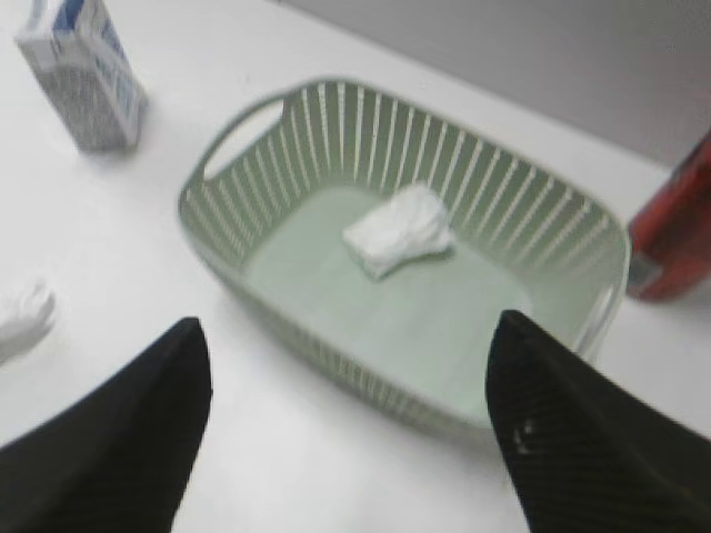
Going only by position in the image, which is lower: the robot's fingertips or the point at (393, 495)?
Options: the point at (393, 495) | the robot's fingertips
the point at (393, 495)
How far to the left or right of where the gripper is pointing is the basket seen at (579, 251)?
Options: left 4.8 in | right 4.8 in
right 4.8 in
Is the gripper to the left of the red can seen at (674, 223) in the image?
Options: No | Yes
Yes
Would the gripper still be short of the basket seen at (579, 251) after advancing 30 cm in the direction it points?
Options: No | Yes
No
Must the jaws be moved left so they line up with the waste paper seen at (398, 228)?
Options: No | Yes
No
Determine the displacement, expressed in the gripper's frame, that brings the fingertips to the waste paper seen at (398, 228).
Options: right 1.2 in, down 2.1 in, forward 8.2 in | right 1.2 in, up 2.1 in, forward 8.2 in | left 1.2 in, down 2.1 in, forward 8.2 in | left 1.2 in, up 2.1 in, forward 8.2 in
right 1.2 in, down 2.1 in, forward 8.2 in
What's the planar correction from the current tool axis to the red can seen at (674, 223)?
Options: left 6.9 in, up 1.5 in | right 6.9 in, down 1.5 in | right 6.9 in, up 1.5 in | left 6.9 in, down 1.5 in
right 6.9 in, down 1.5 in
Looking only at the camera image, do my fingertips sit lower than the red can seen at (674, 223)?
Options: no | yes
yes
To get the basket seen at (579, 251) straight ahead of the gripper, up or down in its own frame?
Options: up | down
down
